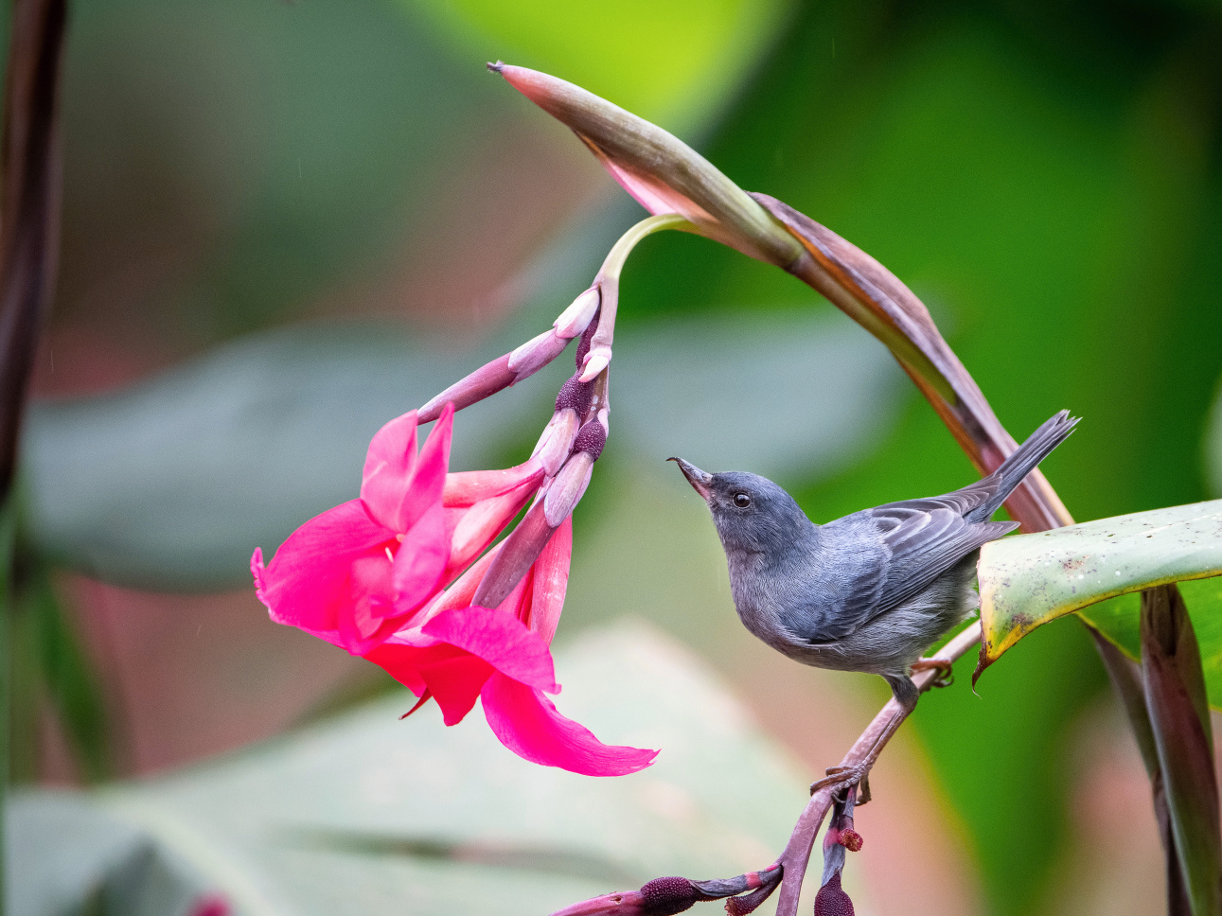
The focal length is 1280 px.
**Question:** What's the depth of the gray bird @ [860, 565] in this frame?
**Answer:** Close to 0.357 metres.

